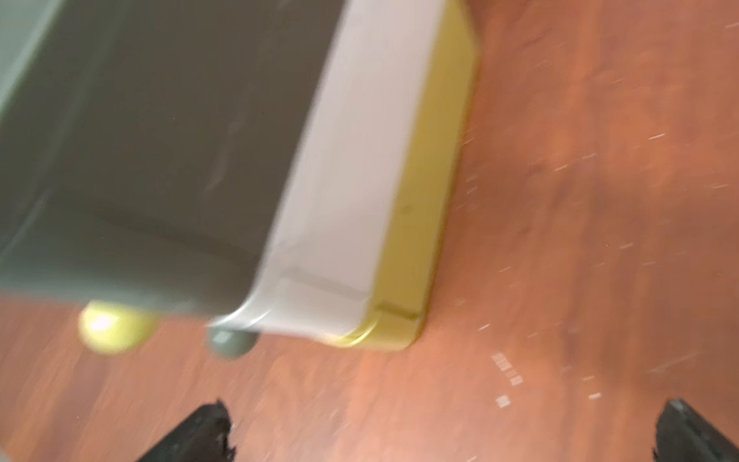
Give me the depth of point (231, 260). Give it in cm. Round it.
13
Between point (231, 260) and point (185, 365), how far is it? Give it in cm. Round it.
22
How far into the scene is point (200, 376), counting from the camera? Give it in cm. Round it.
31
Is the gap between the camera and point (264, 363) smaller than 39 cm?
Yes.
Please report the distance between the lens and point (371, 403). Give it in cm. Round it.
26
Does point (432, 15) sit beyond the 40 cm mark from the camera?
No.
